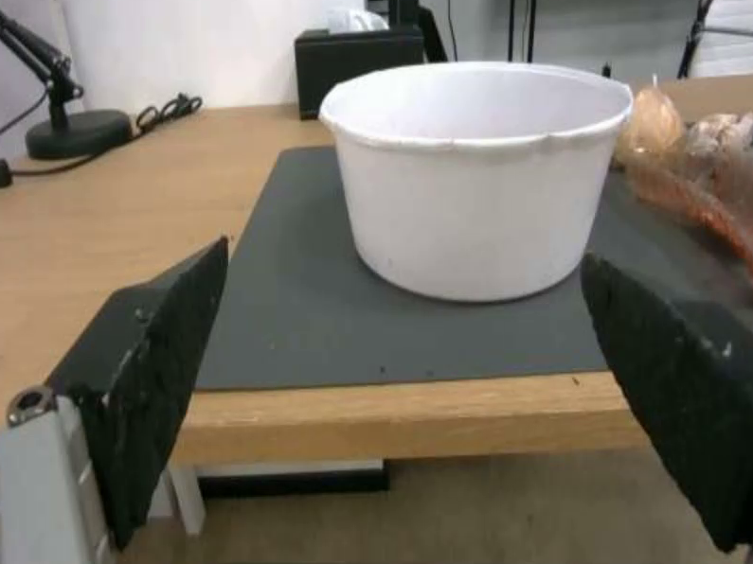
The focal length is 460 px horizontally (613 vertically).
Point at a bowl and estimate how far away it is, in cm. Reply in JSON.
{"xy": [473, 163], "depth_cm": 26.2}
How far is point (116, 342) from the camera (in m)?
0.084
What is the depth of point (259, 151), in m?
0.614
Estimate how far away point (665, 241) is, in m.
0.363
